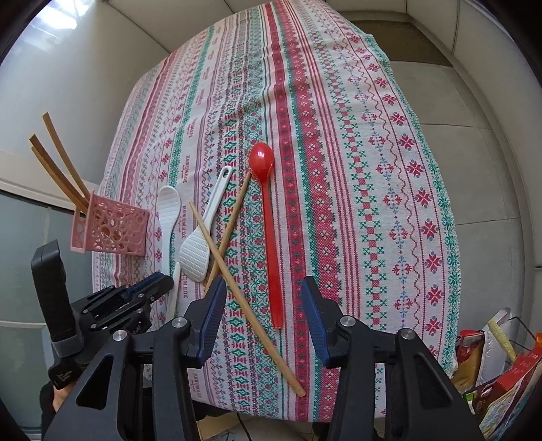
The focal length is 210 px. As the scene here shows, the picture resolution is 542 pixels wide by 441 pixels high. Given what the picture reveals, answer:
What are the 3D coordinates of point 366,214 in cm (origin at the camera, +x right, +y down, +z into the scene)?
(8.8, -1.2, 16.6)

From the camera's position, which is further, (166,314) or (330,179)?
(166,314)

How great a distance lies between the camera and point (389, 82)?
165 mm

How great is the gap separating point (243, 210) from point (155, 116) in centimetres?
30.6

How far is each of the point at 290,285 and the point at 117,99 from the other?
83.9 centimetres

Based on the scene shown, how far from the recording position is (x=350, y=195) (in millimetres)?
173

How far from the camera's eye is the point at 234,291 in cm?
19.6

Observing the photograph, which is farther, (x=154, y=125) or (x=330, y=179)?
(x=154, y=125)

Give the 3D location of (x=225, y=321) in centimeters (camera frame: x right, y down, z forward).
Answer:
(-4.1, 9.8, 20.2)

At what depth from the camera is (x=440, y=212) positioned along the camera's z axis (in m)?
0.14

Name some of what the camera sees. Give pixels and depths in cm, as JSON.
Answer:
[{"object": "red spoon", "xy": [271, 237], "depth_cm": 19.5}, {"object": "worktop", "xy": [389, 204], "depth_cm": 15.8}]

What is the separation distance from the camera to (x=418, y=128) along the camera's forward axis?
0.508 feet

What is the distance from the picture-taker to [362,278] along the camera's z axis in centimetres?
15.9

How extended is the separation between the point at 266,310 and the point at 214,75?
369 millimetres

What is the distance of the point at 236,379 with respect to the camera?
18.7cm

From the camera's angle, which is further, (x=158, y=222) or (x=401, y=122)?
(x=158, y=222)

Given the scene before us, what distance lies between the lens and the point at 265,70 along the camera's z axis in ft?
0.79

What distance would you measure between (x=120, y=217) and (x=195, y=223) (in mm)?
112
